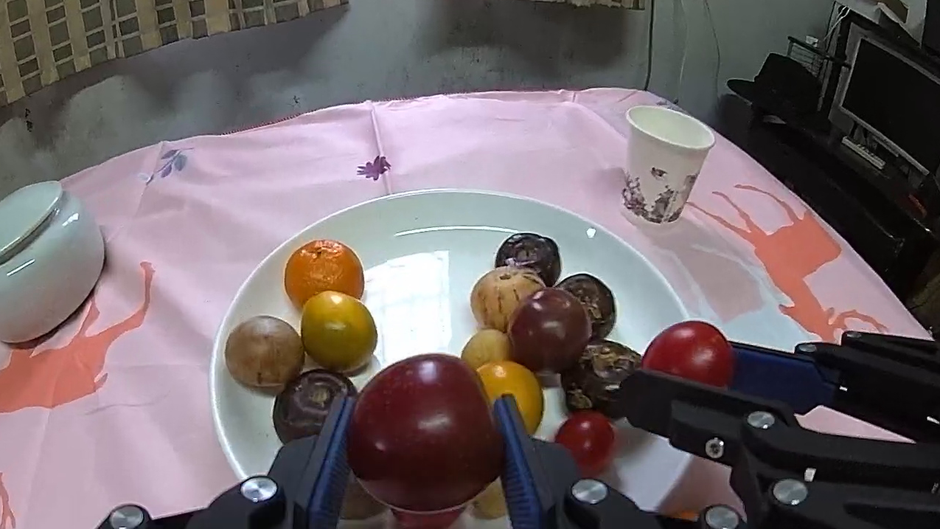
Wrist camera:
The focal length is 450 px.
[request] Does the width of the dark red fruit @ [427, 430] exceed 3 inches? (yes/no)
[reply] no
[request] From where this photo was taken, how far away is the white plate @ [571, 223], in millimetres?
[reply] I'd say 289 millimetres.
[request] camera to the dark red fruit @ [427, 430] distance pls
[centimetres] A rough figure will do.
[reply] 9 centimetres.
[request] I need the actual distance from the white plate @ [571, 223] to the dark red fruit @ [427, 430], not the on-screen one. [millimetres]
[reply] 231 millimetres
